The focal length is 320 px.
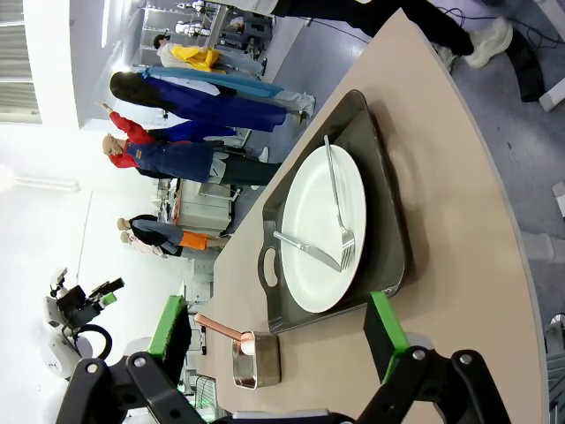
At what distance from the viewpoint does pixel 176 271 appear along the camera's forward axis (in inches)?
175.55

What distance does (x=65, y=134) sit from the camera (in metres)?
3.667

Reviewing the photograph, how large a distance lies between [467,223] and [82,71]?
4134mm

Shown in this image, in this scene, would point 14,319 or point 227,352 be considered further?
point 14,319

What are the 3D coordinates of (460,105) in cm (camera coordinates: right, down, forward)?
(18.2, -11.5, 28.1)

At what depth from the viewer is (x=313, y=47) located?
2594mm

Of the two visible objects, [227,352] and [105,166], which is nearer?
[227,352]

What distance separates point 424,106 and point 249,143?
11.657 ft

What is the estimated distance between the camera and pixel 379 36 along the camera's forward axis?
0.419 metres

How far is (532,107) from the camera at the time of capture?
0.845m

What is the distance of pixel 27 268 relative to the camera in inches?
135.06

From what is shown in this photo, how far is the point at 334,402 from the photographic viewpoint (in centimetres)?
41.8

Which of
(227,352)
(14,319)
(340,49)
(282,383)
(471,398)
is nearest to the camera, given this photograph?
(471,398)

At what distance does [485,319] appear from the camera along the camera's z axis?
0.233m

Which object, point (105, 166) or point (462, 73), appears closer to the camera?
point (462, 73)

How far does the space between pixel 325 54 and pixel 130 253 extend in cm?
364.6

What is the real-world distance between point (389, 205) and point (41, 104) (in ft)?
14.490

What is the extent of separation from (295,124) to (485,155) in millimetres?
2517

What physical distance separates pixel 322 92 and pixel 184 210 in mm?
2969

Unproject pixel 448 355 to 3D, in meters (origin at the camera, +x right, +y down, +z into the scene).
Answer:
(0.159, 0.133, 0.260)

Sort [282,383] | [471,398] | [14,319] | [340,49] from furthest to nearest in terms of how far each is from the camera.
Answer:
1. [14,319]
2. [340,49]
3. [282,383]
4. [471,398]

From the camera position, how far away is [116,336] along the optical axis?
3.774m

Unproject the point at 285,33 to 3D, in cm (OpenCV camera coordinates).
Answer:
(2.5, -217.8, 336.1)
